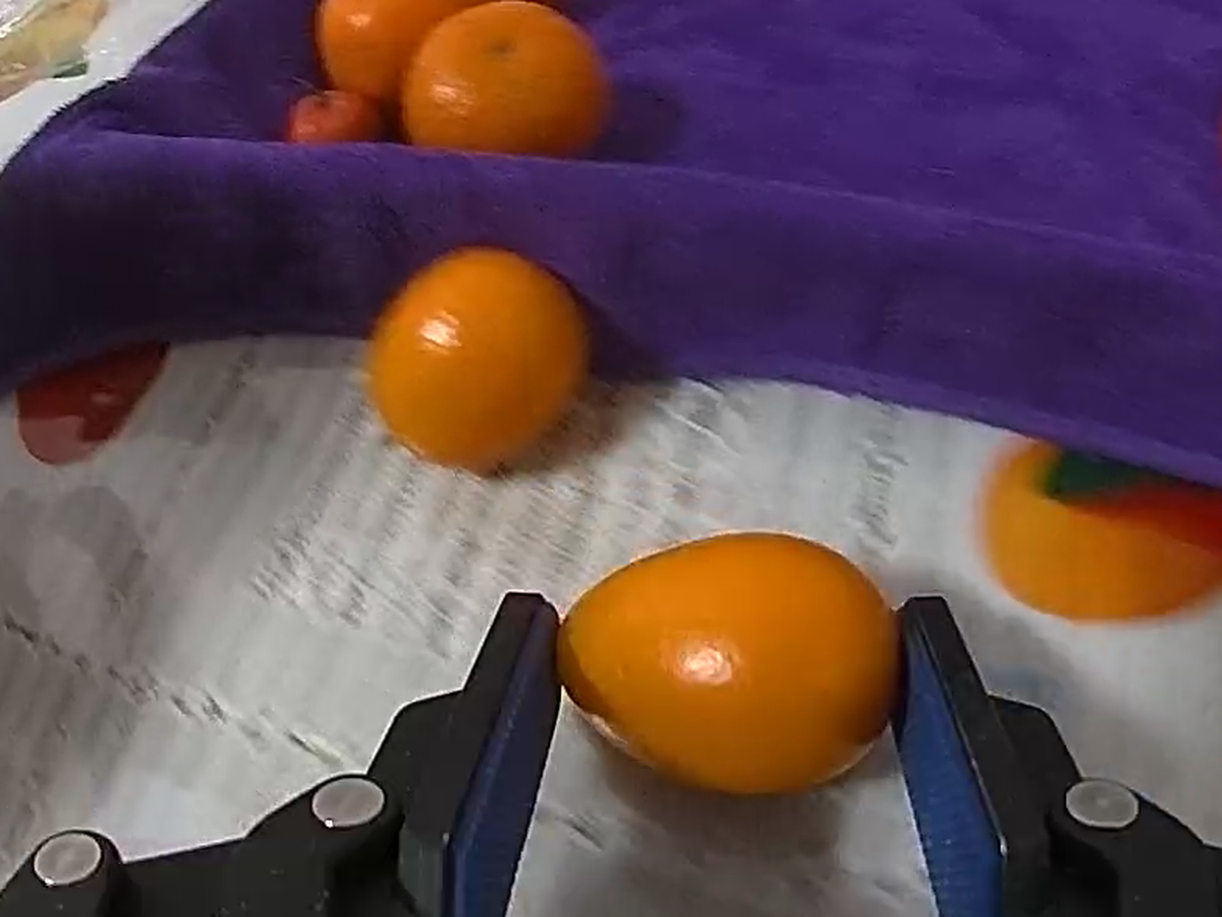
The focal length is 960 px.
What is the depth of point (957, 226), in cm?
13.5
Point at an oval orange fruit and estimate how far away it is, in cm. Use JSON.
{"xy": [730, 663], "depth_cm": 10.4}
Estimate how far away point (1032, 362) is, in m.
0.142
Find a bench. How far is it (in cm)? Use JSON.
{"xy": [83, 660], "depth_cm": 13.5}
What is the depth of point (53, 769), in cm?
12.1
